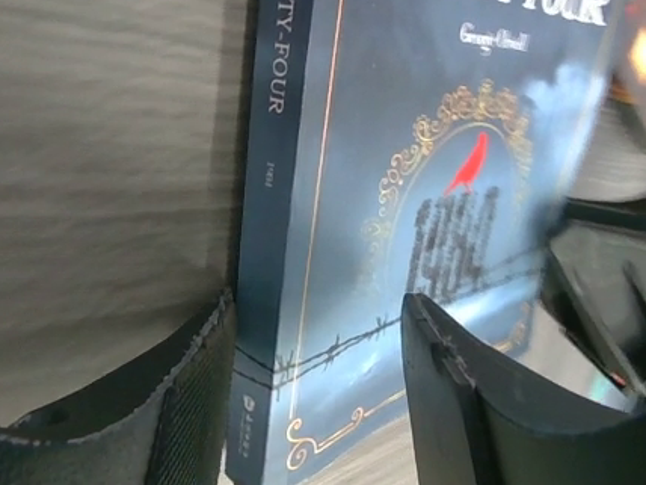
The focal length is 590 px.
Operator: Does the surface at (275, 213) lie beyond 10cm of the camera? Return a boolean.
Robot: True
Operator: Which object lies further away from the lens, the surface at (566, 467) or the surface at (331, 77)?
Robot: surface at (331, 77)
Operator: Is the surface at (236, 476) nearer to the camera than the surface at (64, 302), or the other way round?
Robot: surface at (64, 302)
Operator: Quick check: how far is the surface at (566, 467) from the surface at (331, 77) in centimetres? No need to be exact.
Robot: 10
Operator: i need the depth for the surface at (109, 357)
In centimetres, please. No need to be exact.
Robot: 13
Operator: So how far away from us is the surface at (275, 383) in this picture in centimetres? No need to be exact.
Robot: 15
